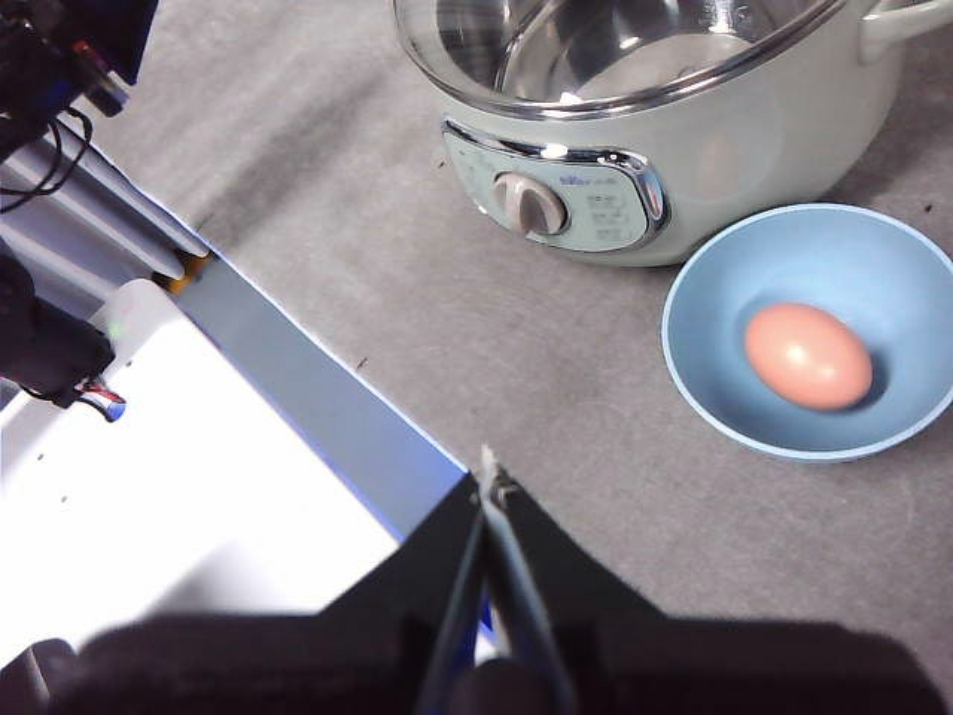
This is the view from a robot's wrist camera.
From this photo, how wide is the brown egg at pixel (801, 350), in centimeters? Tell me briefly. The brown egg at pixel (801, 350) measures 4.1 cm across.
